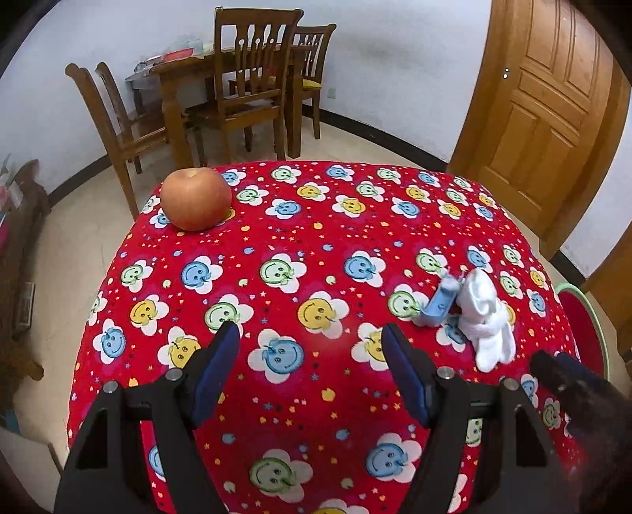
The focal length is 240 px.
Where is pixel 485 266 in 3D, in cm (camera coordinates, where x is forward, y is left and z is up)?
(22.5, -19.5, -0.5)

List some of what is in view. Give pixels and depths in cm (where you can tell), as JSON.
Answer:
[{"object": "apple", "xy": [196, 198], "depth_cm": 20.8}, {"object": "crumpled white tissue", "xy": [487, 320], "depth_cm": 14.8}, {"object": "wooden door", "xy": [540, 106]}, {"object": "red smiley-flower tablecloth", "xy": [300, 237], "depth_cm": 23.3}]

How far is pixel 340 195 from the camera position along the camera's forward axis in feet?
0.923

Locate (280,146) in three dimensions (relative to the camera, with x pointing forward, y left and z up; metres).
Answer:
(1.243, 0.185, 0.643)

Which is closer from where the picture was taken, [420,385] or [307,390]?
[420,385]

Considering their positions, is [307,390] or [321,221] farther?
[321,221]

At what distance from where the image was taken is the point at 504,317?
0.151m

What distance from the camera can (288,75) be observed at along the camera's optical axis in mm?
1046

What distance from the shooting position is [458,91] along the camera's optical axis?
1029 millimetres

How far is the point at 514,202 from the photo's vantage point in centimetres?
126.8

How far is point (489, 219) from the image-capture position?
287 millimetres

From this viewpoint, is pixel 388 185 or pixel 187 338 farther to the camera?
pixel 388 185

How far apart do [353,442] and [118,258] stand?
0.910 ft

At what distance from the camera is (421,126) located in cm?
138.0

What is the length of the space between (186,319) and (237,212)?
0.135 m

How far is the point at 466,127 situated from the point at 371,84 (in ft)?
2.540

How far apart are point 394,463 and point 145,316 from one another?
218 mm

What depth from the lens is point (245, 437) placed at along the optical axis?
0.396ft
